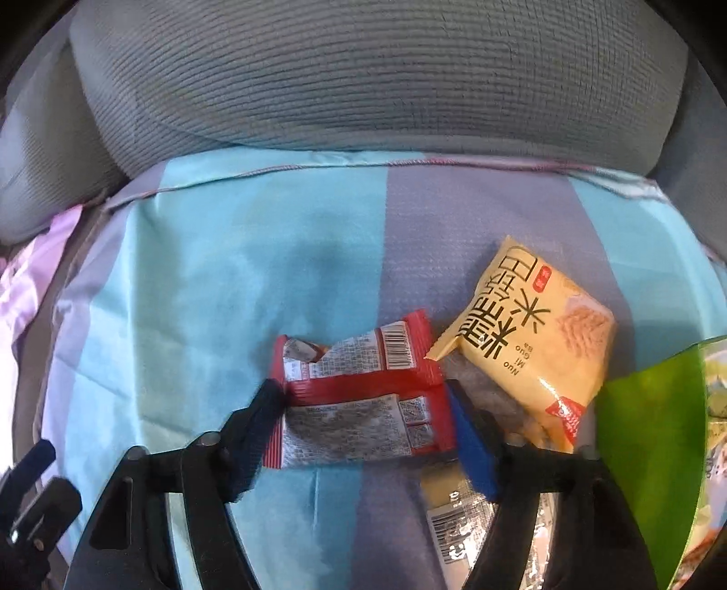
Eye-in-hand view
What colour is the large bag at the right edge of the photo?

The visible side of the bag is mostly green.

How far does the camera sit from the red snack packet @ <359, 409>? A rough figure will do. Tell me briefly.

107 mm.

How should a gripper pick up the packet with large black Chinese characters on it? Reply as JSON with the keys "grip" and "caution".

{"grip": "Close the jaws gently around the middle of the packet", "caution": "Avoid squeezing hard, as the wrapper could tear and the food inside could break"}

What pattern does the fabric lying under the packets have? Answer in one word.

Striped

The silvery packet @ <459, 522> — depth? A rough figure will do. Answer in a sentence.

It's about 80 mm away.

